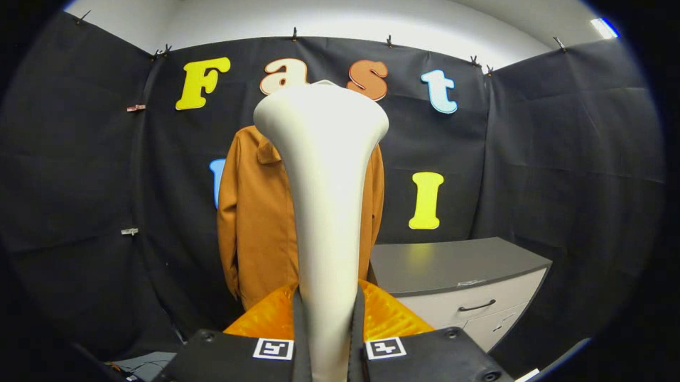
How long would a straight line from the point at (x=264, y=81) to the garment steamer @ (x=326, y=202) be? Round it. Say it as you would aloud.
one hundred six centimetres

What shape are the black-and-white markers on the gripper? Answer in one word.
Square

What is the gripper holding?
A white object with a flared top

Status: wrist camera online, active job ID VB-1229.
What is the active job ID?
VB-1229

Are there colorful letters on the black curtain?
Yes, there are colorful letters on the black curtain.

